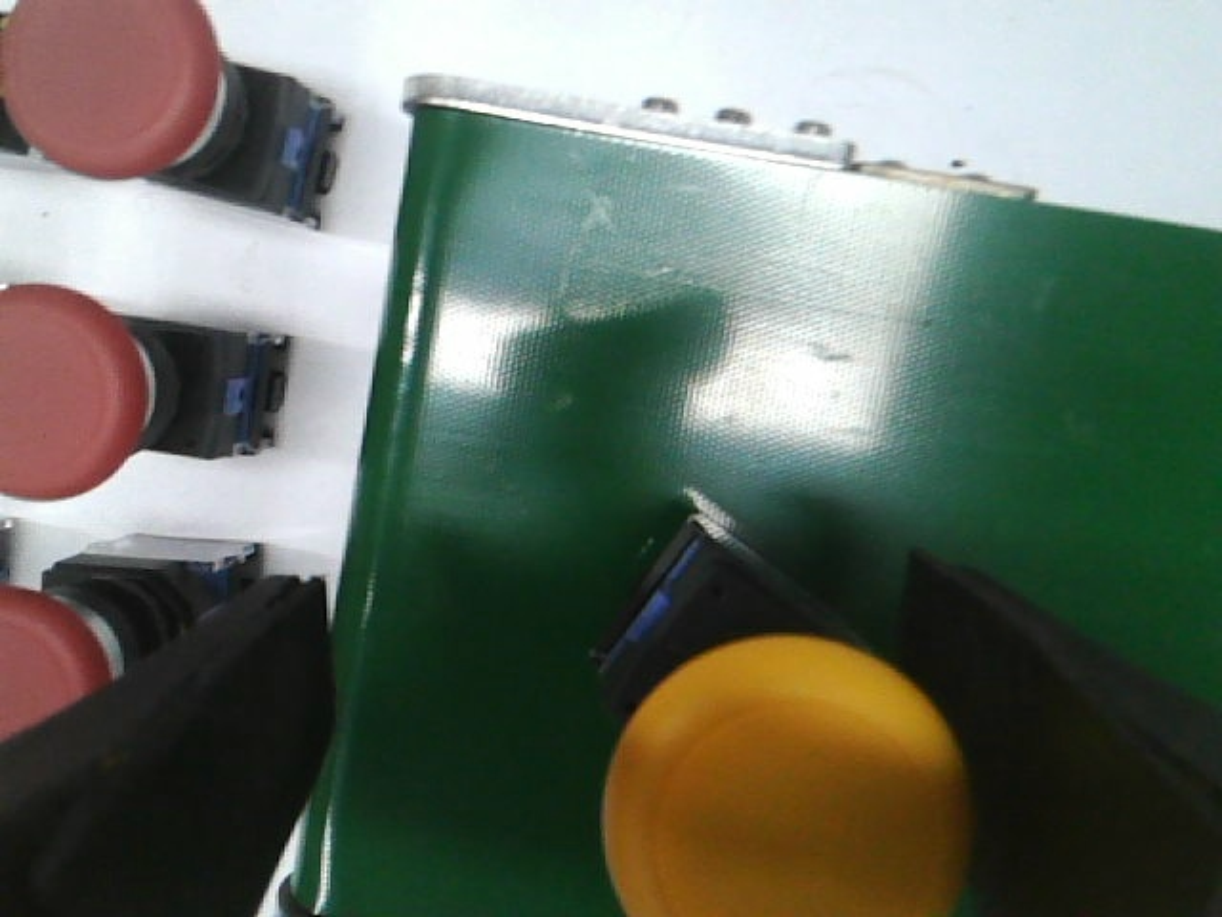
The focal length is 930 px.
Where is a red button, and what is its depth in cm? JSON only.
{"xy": [73, 383], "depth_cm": 16.4}
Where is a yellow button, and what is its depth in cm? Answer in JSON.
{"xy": [787, 782], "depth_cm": 8.9}
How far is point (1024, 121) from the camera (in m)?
0.233
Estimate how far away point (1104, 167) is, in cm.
23.3
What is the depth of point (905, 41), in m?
0.233
